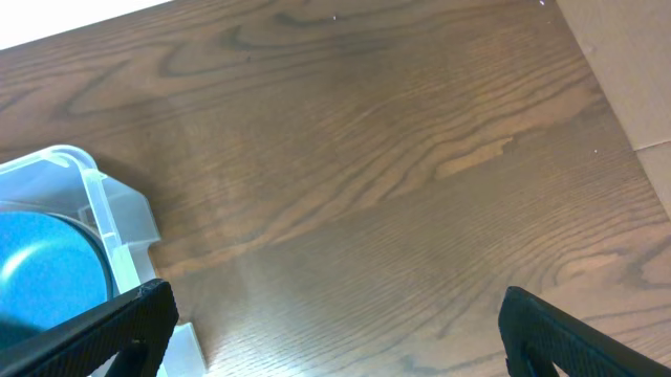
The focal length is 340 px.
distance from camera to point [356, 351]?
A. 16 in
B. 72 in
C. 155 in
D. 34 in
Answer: A
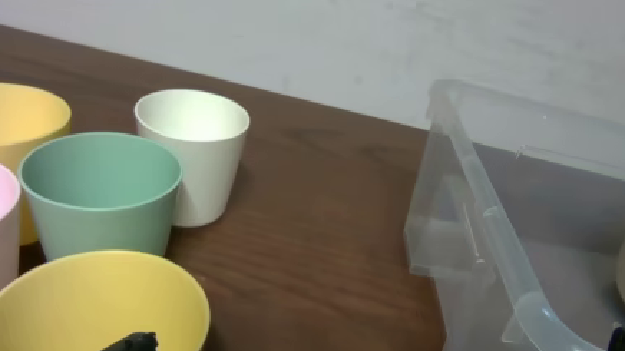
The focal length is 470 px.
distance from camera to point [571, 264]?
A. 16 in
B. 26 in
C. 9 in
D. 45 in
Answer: A
